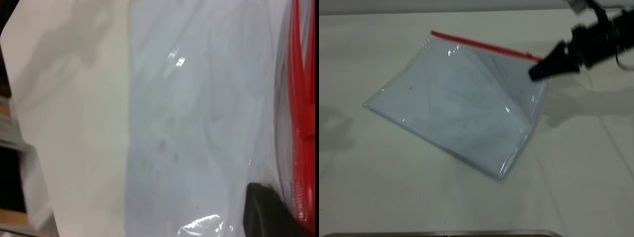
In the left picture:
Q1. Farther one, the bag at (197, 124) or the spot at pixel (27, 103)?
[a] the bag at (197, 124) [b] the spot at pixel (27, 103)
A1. b

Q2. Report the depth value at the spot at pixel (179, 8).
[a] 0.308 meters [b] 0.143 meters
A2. a

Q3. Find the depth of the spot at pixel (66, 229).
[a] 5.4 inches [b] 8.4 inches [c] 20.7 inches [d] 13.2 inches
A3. d

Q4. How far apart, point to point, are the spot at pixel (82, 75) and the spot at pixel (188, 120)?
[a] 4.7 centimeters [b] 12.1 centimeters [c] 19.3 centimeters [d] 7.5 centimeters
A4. c

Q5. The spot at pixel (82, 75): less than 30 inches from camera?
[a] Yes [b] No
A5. a

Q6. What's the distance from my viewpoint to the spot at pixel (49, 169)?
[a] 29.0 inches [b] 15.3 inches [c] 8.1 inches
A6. b

